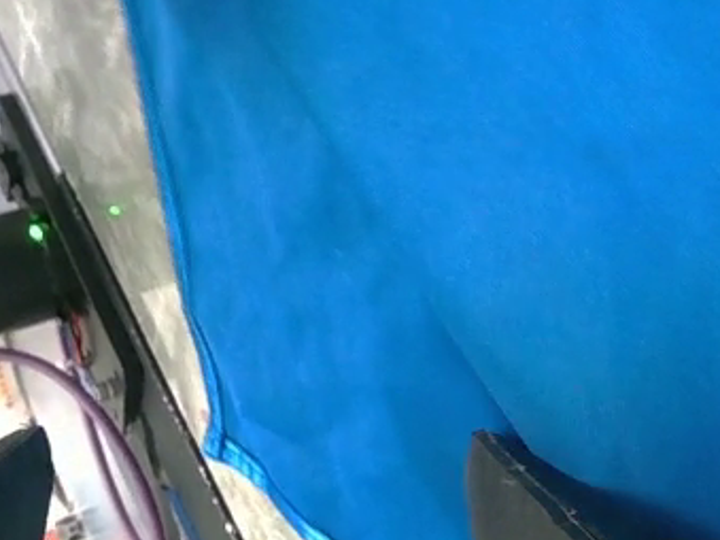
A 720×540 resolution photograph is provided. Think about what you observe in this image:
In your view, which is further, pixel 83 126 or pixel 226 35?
pixel 83 126

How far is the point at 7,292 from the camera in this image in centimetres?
40.5

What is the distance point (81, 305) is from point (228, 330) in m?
0.189

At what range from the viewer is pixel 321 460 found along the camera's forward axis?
220mm

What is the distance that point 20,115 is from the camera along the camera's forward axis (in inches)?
17.93

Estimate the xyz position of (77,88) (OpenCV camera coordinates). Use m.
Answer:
(-0.119, -0.076, 0.350)

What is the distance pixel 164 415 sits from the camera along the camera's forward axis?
14.58 inches

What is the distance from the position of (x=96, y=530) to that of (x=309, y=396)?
596 mm

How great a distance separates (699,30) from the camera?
0.317 ft

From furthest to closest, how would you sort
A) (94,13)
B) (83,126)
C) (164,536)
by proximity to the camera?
(164,536) > (83,126) > (94,13)

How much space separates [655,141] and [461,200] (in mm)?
40

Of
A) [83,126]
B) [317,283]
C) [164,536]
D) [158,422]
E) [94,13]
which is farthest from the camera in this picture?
[164,536]

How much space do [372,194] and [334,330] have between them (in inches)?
1.72

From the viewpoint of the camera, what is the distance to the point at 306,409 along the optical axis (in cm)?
21.9

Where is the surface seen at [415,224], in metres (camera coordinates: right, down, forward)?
(0.009, -0.008, 0.152)

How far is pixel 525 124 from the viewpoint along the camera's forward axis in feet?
0.405

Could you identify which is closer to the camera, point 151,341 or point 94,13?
point 94,13

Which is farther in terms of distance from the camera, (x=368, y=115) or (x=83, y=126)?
(x=83, y=126)

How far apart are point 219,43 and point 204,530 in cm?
24.0

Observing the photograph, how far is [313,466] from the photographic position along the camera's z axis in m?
0.225

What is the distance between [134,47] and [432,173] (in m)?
0.141

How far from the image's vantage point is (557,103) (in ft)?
0.385

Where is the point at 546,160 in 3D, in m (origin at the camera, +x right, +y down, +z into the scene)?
(0.026, -0.015, 0.122)
